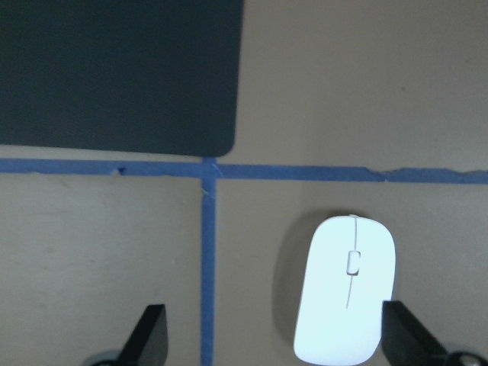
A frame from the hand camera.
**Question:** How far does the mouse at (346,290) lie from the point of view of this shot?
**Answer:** The depth is 22.7 centimetres.

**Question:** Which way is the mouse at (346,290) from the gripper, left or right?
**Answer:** I'd say right.

